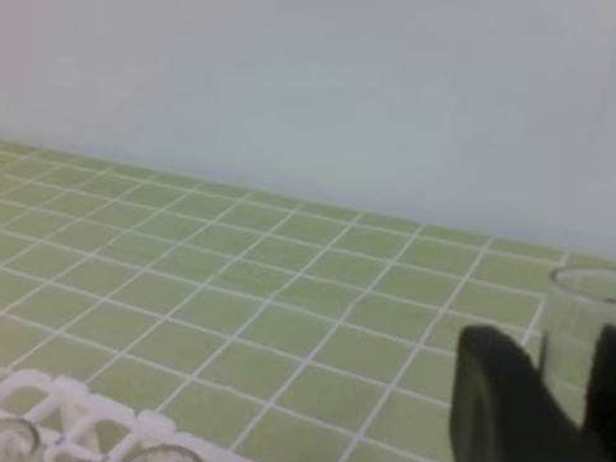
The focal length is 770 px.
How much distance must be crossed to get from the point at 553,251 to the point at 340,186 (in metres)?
0.159

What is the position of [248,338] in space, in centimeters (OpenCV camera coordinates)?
(-3.3, 6.0, 42.4)

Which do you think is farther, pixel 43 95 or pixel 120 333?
pixel 43 95

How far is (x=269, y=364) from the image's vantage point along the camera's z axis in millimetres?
403

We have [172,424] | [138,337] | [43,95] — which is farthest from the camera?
[43,95]

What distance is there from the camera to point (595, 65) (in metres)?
0.469

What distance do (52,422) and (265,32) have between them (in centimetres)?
31.8

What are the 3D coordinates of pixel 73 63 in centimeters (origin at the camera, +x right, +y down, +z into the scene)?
(-20.0, -14.3, 64.9)

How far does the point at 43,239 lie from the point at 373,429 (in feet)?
0.963

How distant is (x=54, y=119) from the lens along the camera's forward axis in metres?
0.687

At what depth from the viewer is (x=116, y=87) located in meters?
0.640

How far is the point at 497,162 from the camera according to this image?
0.521 m

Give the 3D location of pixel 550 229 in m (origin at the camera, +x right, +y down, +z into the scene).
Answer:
(0.159, -0.001, 0.519)

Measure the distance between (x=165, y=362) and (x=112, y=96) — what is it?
0.316 metres

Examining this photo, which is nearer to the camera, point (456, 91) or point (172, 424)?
point (172, 424)

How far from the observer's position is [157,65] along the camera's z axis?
61.0 centimetres

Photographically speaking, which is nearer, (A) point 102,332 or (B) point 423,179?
(A) point 102,332

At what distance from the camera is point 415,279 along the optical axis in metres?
0.481

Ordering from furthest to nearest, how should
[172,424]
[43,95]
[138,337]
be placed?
[43,95] > [138,337] > [172,424]

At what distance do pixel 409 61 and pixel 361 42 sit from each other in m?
0.036

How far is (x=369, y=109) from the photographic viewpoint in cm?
54.5

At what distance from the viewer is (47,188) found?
2.023 ft

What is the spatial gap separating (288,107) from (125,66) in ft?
0.496
